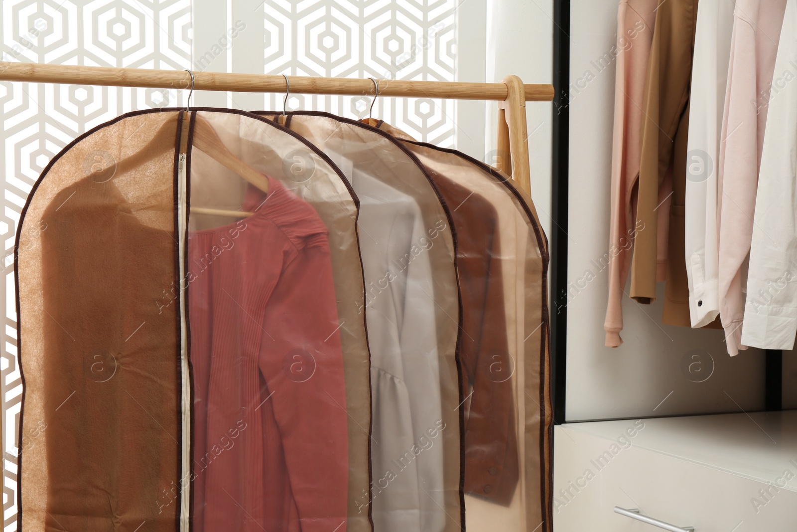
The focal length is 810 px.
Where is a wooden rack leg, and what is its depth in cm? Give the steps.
Location: (514, 133)
Edges: (509, 76), (528, 194)
Size in the image = sqrt((528 - 509)^2 + (194 - 76)^2) = 120 px
True size ≈ 22.7 cm
Depth = focal length * true size / size in the image = 810 * 22.7 / 120 = 153.2 cm
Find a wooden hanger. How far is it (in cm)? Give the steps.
Location: (221, 156)
Edges: (187, 70), (249, 215)
Size in the image = sqrt((249 - 187)^2 + (215 - 70)^2) = 158 px
True size ≈ 25.6 cm
Depth = focal length * true size / size in the image = 810 * 25.6 / 158 = 131.2 cm
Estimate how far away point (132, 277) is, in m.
1.29
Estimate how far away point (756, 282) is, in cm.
152.1
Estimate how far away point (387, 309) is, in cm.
137.3
